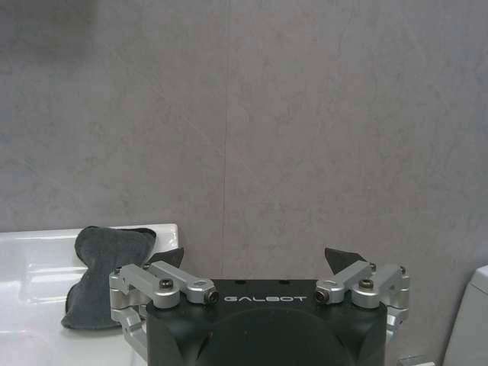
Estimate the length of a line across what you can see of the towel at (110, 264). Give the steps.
True size ≈ 13.7 cm
Opposite edges: (100, 329), (117, 228)
Size in pixels = √((117 − 100)² + (329 − 228)²) = 102 px
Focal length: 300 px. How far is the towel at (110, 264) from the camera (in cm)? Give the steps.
Distance from the camera = focal length × true size ÷ size in pixels = 300 × 13.7 ÷ 102 = 40.3 cm
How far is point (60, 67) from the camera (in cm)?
39.8
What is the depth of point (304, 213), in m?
0.554
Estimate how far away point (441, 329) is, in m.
0.751
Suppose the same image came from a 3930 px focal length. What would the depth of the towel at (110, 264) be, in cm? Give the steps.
Distance from the camera = focal length × true size ÷ size in pixels = 3930 × 13.7 ÷ 102 = 527.9 cm
